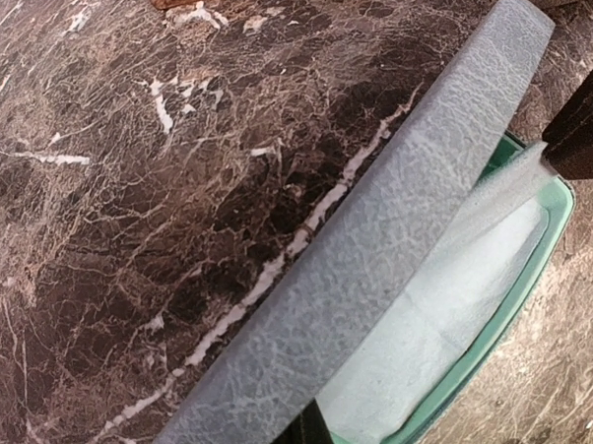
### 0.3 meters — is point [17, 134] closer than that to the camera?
yes

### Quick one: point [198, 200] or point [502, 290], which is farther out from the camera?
point [198, 200]

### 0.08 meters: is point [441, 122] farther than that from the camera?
no

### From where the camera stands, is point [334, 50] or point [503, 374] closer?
point [503, 374]

